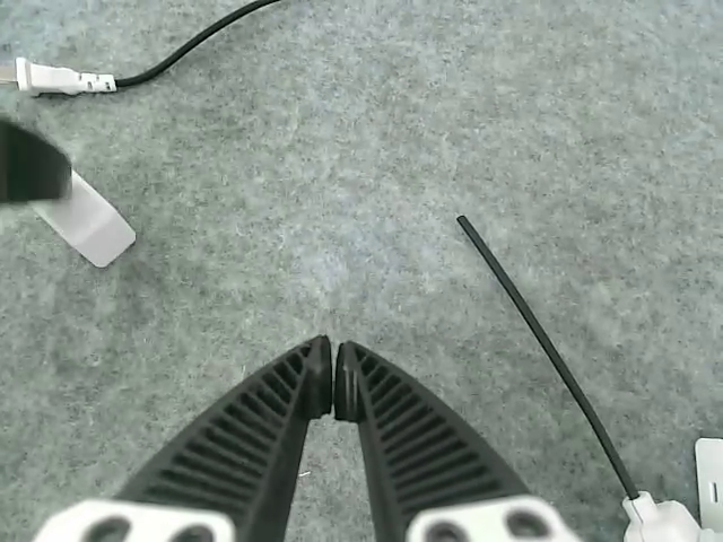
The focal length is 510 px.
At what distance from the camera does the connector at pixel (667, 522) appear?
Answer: The connector at pixel (667, 522) lies at roughly 7.0 inches from the camera.
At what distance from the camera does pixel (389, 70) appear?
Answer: Pixel (389, 70) lies at roughly 10.4 inches from the camera.
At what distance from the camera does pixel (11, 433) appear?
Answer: Pixel (11, 433) lies at roughly 7.5 inches from the camera.
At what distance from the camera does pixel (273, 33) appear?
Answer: Pixel (273, 33) lies at roughly 10.5 inches from the camera.
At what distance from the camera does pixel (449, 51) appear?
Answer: Pixel (449, 51) lies at roughly 10.8 inches from the camera.
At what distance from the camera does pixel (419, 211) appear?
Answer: Pixel (419, 211) lies at roughly 9.4 inches from the camera.
